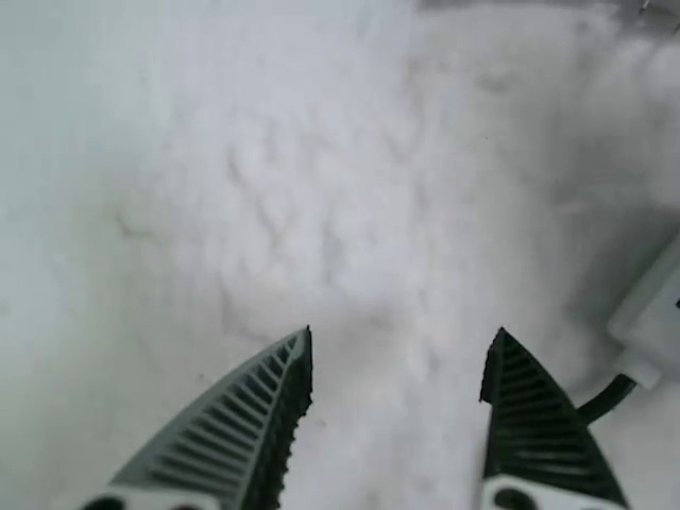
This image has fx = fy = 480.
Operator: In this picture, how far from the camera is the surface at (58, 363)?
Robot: 18.7 cm.
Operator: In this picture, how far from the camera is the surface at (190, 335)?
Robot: 17.8 cm.
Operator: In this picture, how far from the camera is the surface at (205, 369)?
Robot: 17.5 cm.
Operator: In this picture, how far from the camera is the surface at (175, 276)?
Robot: 18.3 cm.
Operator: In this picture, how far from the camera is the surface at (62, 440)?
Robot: 18.2 cm.
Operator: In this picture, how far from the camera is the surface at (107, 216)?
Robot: 19.3 cm.
